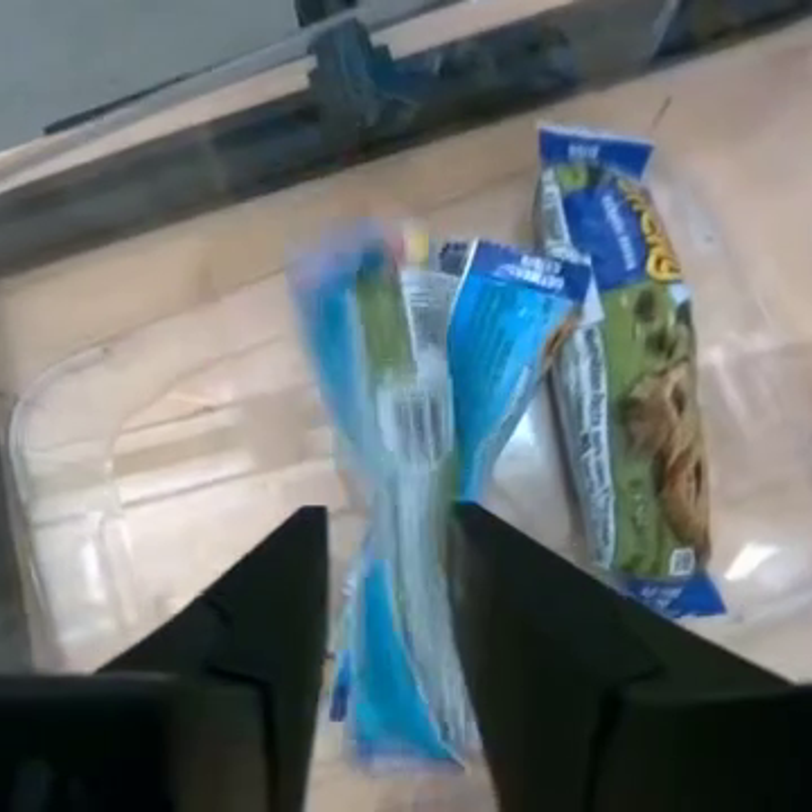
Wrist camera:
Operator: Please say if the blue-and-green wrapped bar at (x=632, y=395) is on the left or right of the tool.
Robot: Easy: right.
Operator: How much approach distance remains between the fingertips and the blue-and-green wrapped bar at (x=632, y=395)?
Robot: Around 78 mm forward.
